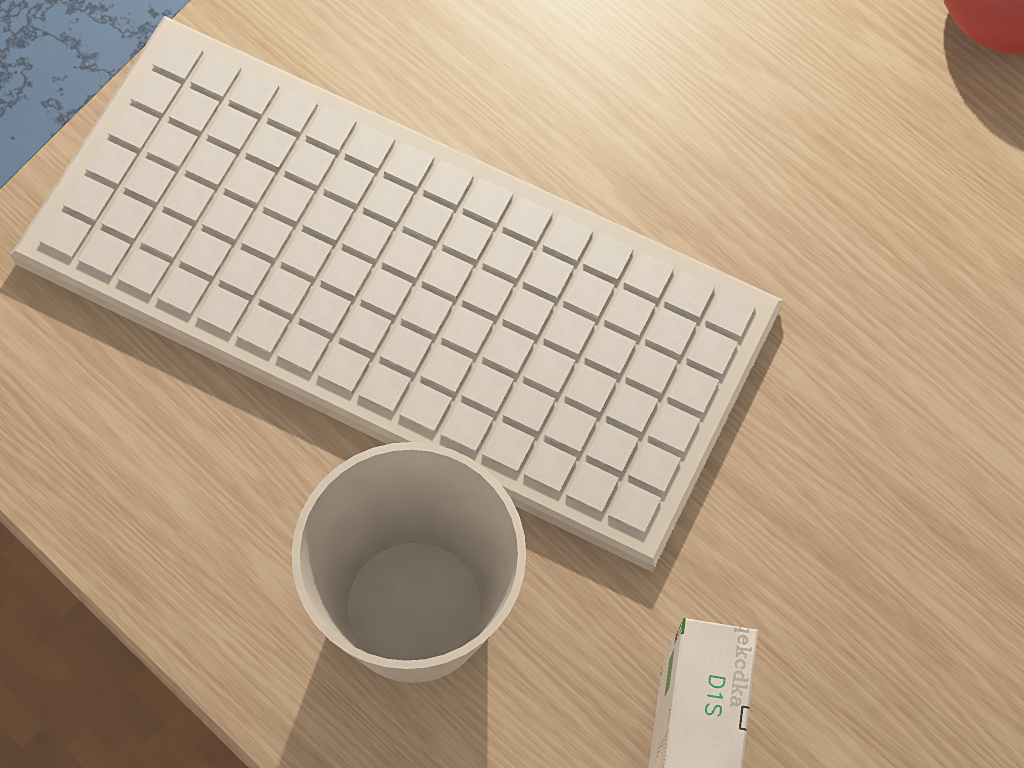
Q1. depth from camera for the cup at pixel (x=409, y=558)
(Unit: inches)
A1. about 31.4 inches

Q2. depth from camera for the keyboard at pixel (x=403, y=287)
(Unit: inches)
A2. about 32.5 inches

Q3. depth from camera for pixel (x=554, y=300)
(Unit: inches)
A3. about 32.6 inches

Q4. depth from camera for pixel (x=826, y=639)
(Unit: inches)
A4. about 31.3 inches

